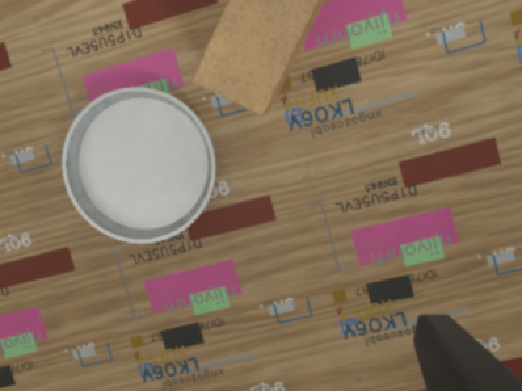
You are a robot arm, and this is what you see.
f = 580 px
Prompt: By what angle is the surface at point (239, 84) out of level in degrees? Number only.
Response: 0

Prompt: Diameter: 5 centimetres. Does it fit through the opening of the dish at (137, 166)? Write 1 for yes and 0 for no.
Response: 1

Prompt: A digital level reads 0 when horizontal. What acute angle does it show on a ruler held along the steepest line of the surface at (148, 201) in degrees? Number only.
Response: 0

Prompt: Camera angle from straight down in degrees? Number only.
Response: 9

